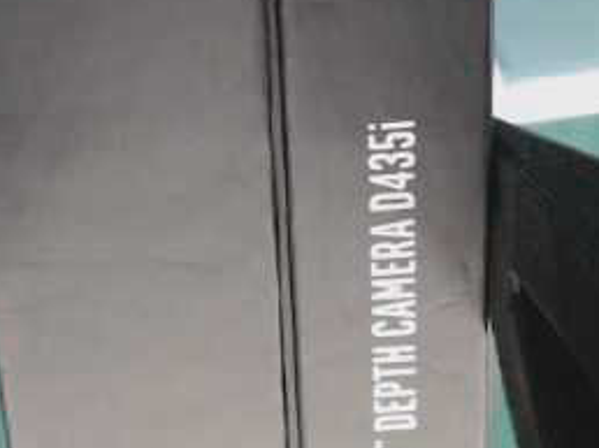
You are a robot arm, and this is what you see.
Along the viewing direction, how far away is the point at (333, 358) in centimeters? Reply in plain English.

The scene depth at the point at (333, 358) is 15.9 cm.

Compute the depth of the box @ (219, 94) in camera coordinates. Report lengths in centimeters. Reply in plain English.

The distance between the lens and the box @ (219, 94) is 14.4 cm.

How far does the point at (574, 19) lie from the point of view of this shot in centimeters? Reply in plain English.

Along the camera's viewing axis, the point at (574, 19) is 33.1 cm out.

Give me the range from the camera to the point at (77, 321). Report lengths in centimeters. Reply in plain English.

The distance from the camera to the point at (77, 321) is 15.5 cm.

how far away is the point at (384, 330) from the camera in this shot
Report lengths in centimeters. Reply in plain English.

The distance from the camera to the point at (384, 330) is 15.8 cm.

